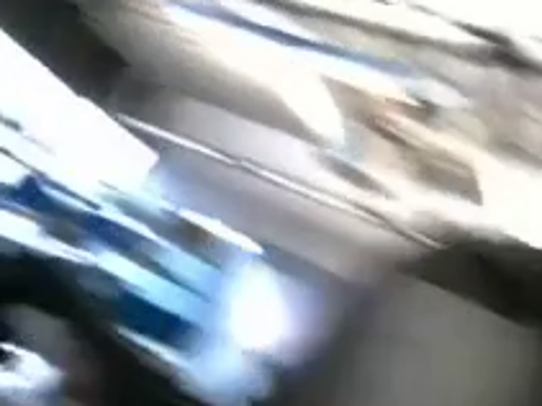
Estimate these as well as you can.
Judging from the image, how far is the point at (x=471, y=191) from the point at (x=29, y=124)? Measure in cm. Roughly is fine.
Estimated: 235 cm.
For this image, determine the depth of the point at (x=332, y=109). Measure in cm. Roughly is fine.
Close to 468 cm.
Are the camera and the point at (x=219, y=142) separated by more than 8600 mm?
no
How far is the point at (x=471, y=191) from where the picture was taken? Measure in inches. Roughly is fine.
Around 181 in.
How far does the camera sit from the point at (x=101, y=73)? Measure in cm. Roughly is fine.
The camera is 456 cm from the point at (x=101, y=73).
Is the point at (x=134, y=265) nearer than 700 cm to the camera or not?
yes
